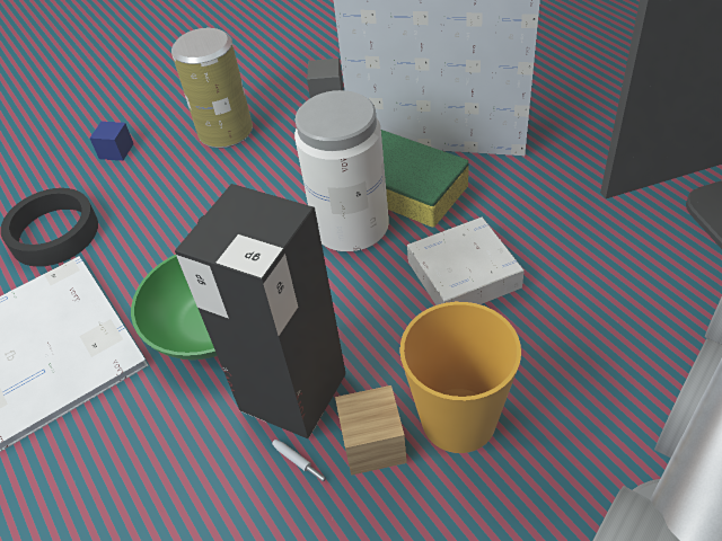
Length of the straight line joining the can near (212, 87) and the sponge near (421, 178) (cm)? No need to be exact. 25 centimetres
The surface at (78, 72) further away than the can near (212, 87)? yes
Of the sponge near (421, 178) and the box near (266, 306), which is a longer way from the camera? the sponge
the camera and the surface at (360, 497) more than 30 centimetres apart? yes
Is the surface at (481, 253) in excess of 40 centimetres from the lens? yes
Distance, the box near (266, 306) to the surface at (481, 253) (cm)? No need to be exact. 28 centimetres
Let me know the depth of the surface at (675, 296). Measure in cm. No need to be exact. 68 centimetres
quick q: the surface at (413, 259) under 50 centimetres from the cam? no
